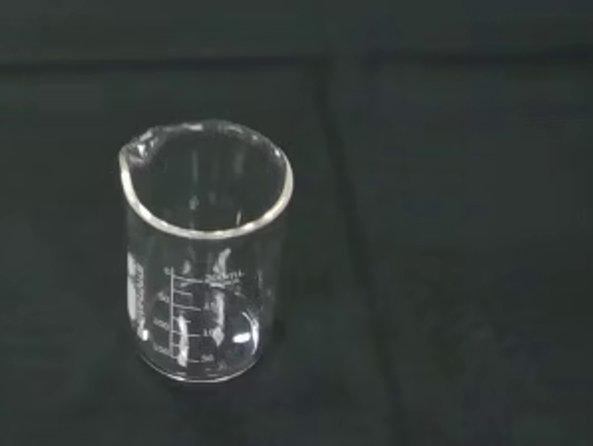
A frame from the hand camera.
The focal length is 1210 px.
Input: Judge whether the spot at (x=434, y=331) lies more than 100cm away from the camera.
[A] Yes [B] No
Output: B
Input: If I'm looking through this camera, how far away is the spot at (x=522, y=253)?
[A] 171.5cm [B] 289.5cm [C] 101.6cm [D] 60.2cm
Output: D
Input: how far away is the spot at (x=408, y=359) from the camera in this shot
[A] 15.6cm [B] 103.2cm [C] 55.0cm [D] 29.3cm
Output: C
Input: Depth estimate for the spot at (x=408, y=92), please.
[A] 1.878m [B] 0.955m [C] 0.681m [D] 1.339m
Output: C
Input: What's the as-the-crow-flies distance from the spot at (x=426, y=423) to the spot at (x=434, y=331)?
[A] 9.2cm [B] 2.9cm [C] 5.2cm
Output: C
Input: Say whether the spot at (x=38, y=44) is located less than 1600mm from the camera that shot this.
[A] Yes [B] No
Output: A
